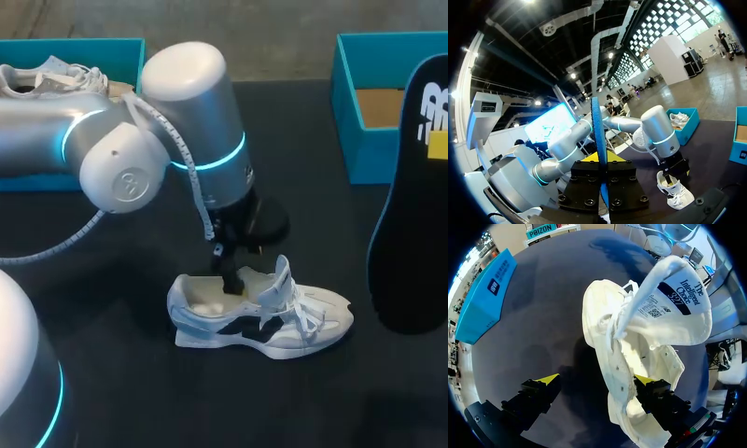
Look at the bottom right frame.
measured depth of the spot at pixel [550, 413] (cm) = 14.7
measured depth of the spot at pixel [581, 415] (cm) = 15.0
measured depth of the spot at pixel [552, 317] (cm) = 19.8
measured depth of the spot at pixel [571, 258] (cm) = 25.4
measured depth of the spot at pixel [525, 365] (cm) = 17.0
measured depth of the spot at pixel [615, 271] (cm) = 23.6
